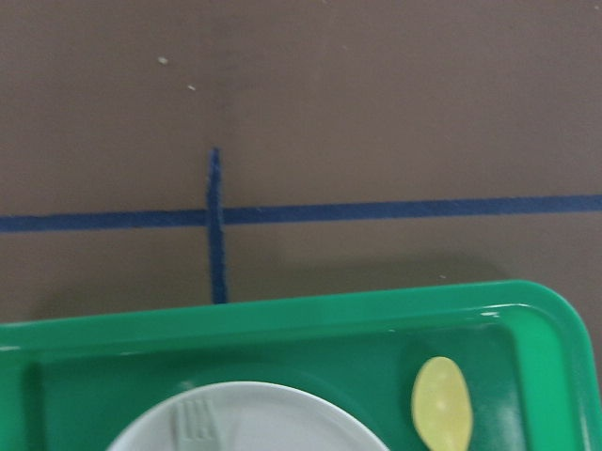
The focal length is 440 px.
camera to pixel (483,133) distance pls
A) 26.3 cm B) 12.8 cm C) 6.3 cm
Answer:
A) 26.3 cm
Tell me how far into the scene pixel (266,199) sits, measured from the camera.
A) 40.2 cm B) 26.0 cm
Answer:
B) 26.0 cm
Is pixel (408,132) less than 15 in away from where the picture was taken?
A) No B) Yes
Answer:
B) Yes
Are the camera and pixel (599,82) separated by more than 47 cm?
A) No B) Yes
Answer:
A) No
